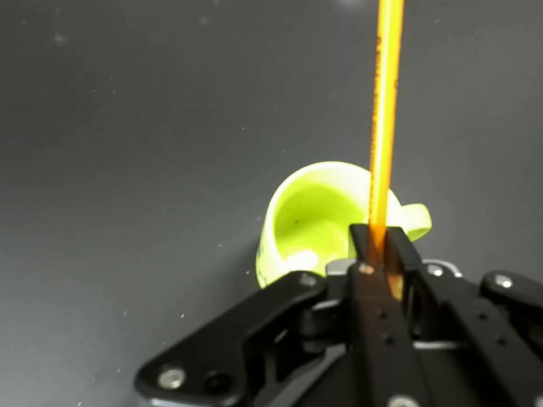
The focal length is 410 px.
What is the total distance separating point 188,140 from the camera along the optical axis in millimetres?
361

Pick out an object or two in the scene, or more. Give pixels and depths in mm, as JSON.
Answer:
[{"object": "lime-green mug", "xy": [310, 226], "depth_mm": 334}, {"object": "orange stick", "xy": [384, 113], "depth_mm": 152}]

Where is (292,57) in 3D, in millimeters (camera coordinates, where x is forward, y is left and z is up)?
(408, -21, 144)

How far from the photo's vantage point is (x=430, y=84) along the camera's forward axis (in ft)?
1.368

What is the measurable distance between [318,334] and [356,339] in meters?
0.033

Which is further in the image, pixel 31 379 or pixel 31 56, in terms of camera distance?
pixel 31 56

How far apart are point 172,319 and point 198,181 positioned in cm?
11.1

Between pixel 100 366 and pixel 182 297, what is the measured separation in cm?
6.8

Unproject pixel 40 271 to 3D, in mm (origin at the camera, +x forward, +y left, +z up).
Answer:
(308, 163, -48)

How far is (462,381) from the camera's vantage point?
0.271 ft

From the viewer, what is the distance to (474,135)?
1.309 feet

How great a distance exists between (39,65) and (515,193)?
44.3cm

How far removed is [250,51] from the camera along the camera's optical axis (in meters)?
0.404

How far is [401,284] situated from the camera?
13.7cm

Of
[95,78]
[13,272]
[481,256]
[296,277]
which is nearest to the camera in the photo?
[296,277]

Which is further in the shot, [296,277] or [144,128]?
[144,128]

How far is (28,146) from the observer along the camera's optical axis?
0.343 m

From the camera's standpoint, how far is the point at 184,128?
36.5cm
